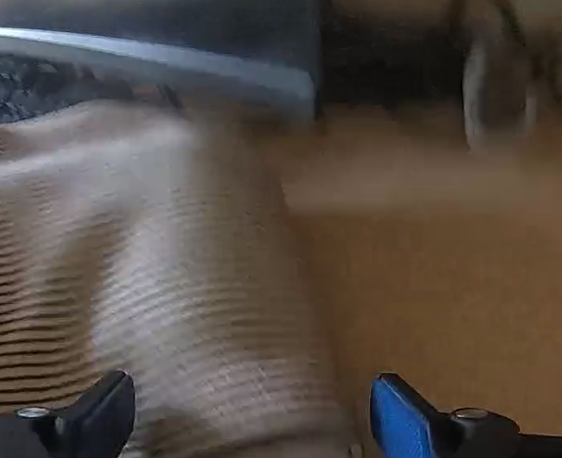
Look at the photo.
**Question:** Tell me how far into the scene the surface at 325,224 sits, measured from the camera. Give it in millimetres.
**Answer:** around 301 millimetres

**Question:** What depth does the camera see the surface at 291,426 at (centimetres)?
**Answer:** around 13.9 centimetres

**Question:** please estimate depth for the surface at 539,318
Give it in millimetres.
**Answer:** around 231 millimetres

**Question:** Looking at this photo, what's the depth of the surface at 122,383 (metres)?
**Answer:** around 0.124 metres

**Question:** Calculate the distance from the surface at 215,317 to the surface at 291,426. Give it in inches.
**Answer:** around 1.6 inches

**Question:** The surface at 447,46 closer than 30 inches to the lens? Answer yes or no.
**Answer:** yes

